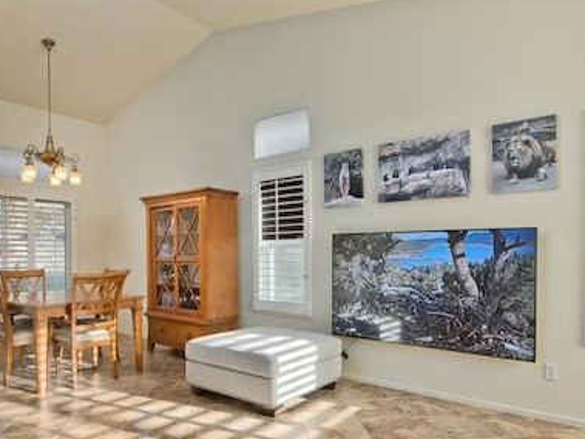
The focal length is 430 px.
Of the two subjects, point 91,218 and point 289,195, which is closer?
point 289,195

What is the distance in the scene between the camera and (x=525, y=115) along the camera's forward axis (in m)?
3.21

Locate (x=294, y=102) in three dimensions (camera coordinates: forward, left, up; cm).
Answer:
(445, 0, 116)

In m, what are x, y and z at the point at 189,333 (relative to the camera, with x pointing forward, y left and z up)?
(4.49, 1.13, -1.24)

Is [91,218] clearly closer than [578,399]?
No

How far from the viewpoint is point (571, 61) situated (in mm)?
3083

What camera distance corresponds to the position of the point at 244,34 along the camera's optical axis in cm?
492

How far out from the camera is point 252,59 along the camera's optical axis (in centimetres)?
484

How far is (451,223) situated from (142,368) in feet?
10.6

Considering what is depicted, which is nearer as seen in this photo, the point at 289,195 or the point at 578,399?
the point at 578,399

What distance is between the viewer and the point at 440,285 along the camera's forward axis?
3371 millimetres

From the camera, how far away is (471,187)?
338 cm

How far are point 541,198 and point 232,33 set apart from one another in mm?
3681

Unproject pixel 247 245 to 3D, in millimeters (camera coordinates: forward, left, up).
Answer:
(4765, 512, -301)

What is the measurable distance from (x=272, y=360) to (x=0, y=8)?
4.17 metres

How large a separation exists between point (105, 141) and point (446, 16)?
199 inches

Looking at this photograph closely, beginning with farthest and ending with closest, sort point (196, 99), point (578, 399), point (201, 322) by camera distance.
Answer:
point (196, 99)
point (201, 322)
point (578, 399)

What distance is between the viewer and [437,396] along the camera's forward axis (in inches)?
134

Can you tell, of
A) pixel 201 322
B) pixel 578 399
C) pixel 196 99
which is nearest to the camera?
pixel 578 399

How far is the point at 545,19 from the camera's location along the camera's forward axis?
10.4 feet

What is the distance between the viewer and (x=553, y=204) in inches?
121

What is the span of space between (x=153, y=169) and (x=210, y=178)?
1.15m

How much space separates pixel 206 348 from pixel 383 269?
5.36 ft
